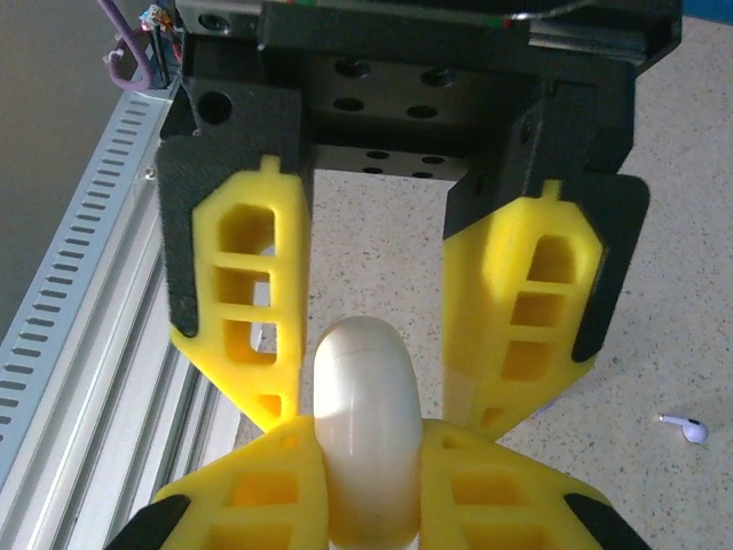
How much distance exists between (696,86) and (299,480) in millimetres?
627

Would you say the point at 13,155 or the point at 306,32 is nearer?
the point at 306,32

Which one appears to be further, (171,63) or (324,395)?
(171,63)

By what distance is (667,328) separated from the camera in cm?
37.4

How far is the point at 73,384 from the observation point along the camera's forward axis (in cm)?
30.3

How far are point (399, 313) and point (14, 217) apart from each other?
1.017 feet

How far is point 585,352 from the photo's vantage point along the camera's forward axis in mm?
94

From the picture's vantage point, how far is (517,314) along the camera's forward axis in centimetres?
9.8

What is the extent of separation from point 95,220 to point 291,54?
1.115 feet

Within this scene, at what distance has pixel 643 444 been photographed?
33.2 cm

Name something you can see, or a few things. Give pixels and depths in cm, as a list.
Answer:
- case (364, 378): 8.0 cm

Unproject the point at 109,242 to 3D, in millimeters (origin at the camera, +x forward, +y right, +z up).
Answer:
(346, -201, 29)

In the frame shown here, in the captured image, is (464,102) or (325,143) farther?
(325,143)

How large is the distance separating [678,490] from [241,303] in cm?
37.0

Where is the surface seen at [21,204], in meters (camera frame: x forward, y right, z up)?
(0.352, -0.275, 0.060)

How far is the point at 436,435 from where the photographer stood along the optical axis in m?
0.082

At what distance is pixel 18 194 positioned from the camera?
1.164 feet

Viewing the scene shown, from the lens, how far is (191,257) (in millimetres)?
87
